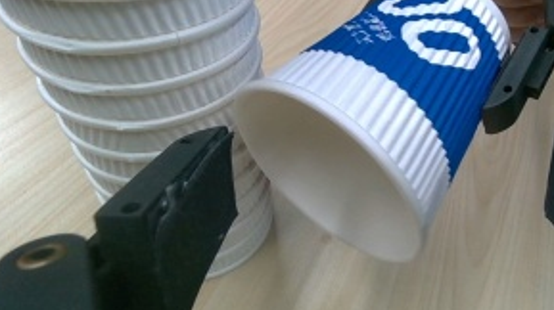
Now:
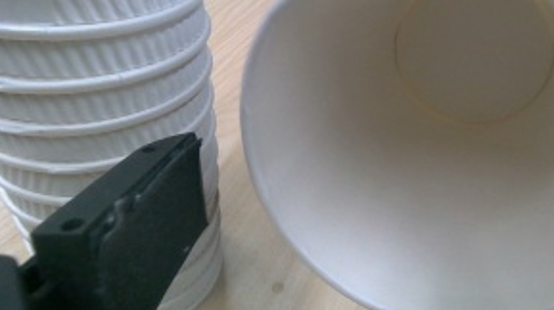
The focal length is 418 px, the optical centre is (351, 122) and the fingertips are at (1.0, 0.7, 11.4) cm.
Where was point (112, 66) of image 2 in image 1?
[169, 25]
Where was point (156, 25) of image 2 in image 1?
out of view
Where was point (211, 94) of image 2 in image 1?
[260, 52]
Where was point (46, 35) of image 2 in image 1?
out of view
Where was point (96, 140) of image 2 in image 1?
[158, 98]
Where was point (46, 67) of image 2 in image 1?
[110, 29]
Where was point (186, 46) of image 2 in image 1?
[237, 4]
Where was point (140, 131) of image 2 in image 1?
[198, 88]
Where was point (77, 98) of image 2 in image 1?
[139, 58]
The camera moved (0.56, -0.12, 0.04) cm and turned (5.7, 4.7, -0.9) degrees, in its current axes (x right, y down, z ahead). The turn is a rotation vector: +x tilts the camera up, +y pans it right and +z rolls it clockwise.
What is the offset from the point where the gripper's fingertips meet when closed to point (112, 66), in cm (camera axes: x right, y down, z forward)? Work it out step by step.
Same point in image 1: (169, 25)
Lens distortion: small
Corrected for the turn = (169, 25) rotated by (-5.7, -4.7, 0.9) degrees = (132, 62)
Parallax in x = 132 − 112 = 20 px
Pixels from centre = 132 − 351 = -219 px
Depth = (focal length × move right − pixels from centre × move ahead) ÷ parallax = (418 × 0.56 − (-219) × 0.04) ÷ 20 = (234.08 − (-8.76)) ÷ 20 = 242.84 ÷ 20 = 12.1 cm
Right of the camera = (x − centre x) × depth ÷ focal length = (112 − 351) × 12.1 ÷ 418 = -6.9 cm
Down from the camera = (y − centre y) × depth ÷ focal length = (66 − 122) × 12.1 ÷ 418 = -1.6 cm
Offset = (right, down, depth) − fingertips = (-6.9, -1.6, 12.1) − (1.0, 0.7, 11.4) = (-7.9, -2.3, 0.7) cm
Between the fingers? no
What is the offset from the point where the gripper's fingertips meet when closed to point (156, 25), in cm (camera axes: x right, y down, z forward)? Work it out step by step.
Same point in image 1: out of view, so can't triangulate
Estimated depth ≈ 11.7 cm
Right of the camera = (x − centre x) × depth ÷ focal length = (156 − 351) × 11.7 ÷ 418 = -5.5 cm
Down from the camera = (y − centre y) × depth ÷ focal length = (25 − 122) × 11.7 ÷ 418 = -2.7 cm
Offset = (right, down, depth) − fingertips = (-5.5, -2.7, 11.7) − (1.0, 0.7, 11.4) = (-6.5, -3.4, 0.3) cm
Between the fingers? no
